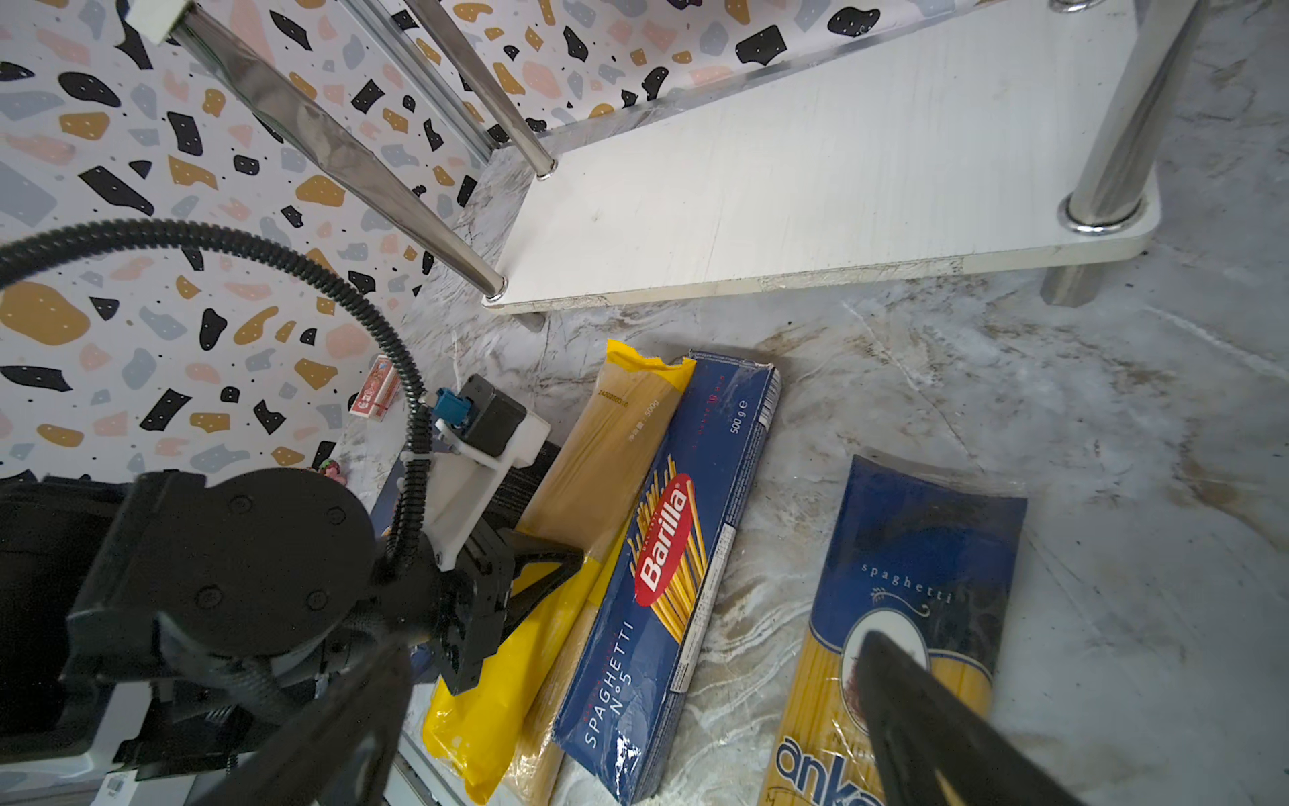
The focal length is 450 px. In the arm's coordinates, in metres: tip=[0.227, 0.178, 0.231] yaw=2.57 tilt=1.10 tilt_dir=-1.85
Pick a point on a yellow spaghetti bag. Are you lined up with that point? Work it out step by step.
Yellow spaghetti bag: at (920, 563)
Spot straight below the gripper: (818, 687)
Gap right in the image ≈ 0.062 m
Gap up in the image ≈ 0.051 m
Image right, in the arm's axes = (cos(yaw), sin(yaw)) = (cos(2.57), sin(2.57)) = (-0.841, 0.541)
Image up, in the arm's axes = (-sin(yaw), cos(yaw)) = (-0.541, -0.841)
Move = gap right * image right + gap up * image up = 0.062 * (-0.841, 0.541) + 0.051 * (-0.541, -0.841) = (-0.080, -0.009) m
Target = tip + move = (0.227, 0.178) + (-0.080, -0.009) = (0.147, 0.169) m
Distance to move = sqrt((-0.080)^2 + (-0.009)^2) = 0.081 m
Lined up (within 0.02 m)? 0.081 >= 0.02, so no
